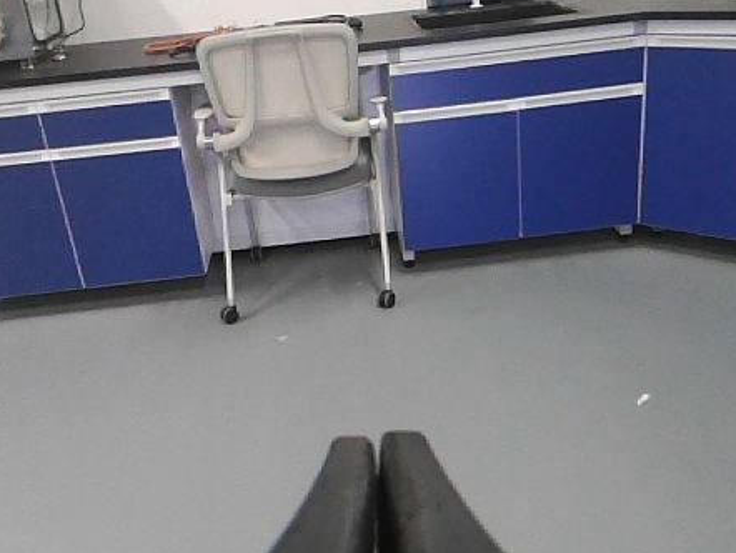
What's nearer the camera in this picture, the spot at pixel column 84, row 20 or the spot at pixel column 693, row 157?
the spot at pixel column 693, row 157

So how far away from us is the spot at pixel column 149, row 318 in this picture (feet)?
about 8.4 ft

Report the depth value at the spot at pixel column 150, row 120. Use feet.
about 8.1 ft

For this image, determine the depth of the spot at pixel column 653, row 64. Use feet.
about 8.1 ft

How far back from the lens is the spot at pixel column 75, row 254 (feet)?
about 8.6 ft

